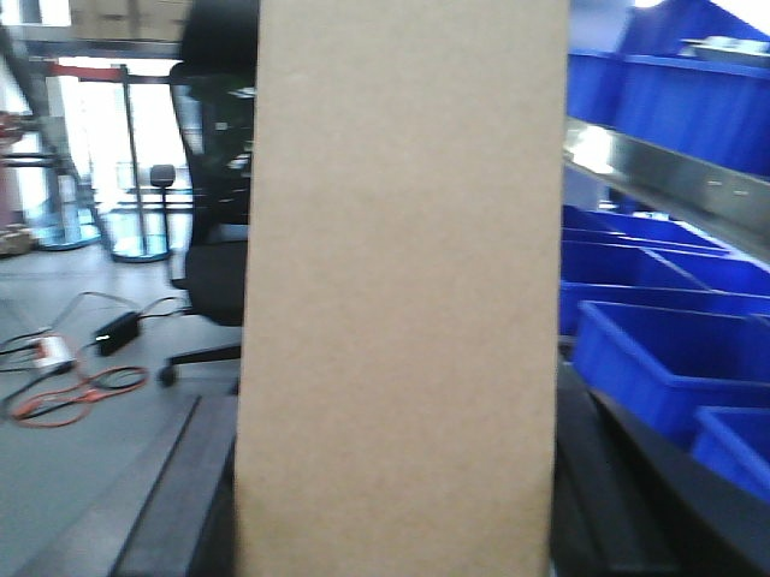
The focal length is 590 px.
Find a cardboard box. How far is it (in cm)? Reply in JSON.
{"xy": [403, 241], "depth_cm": 8.8}
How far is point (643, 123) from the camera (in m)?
1.161
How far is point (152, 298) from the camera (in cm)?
231.7
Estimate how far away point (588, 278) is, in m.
1.819
